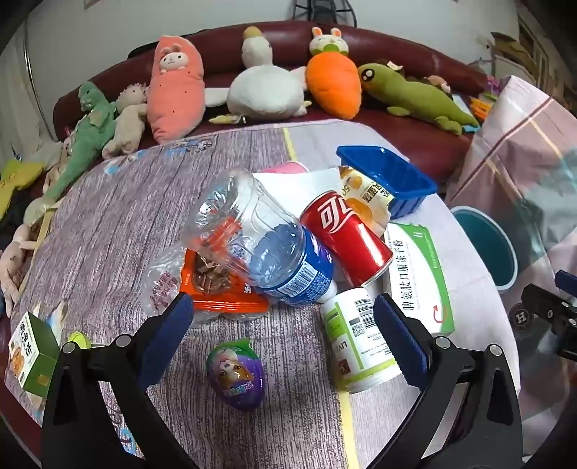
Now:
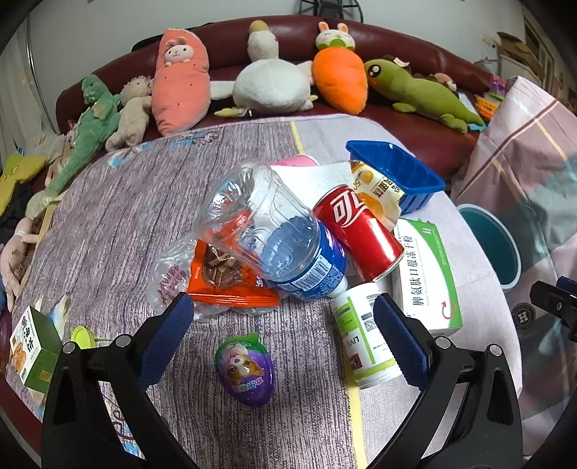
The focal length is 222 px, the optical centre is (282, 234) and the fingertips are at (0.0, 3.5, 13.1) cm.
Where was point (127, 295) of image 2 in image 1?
[122, 301]
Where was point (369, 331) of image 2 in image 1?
[357, 336]
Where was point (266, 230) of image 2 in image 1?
[249, 239]
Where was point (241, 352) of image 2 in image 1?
[231, 357]
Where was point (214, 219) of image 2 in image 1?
[200, 228]
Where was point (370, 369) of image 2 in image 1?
[359, 375]
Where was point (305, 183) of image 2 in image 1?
[294, 190]
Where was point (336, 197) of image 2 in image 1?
[323, 204]
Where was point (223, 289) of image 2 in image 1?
[213, 296]
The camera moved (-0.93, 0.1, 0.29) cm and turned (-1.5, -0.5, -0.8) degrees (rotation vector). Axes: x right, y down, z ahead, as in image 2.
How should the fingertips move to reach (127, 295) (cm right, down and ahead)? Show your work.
In image 1: (122, 301)
Lens distortion: too large to triangulate
Depth by eye: about 21.8 cm
Right of the camera: about -19.1 cm
Down from the camera: about 7.5 cm
From the fingertips = (right, down, depth) - fingertips = (-19.1, 7.5, 21.8) - (0.0, 3.5, 13.1) = (-19.1, 4.0, 8.7) cm
Between the fingers? no
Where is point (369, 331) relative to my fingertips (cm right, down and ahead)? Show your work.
In image 1: (357, 336)
Lens distortion: too large to triangulate
Depth by eye: about 15.4 cm
Right of the camera: about 6.9 cm
Down from the camera: about 7.6 cm
From the fingertips = (right, down, depth) - fingertips = (6.9, 7.6, 15.4) - (0.0, 3.5, 13.1) = (6.9, 4.1, 2.3) cm
Between the fingers? no
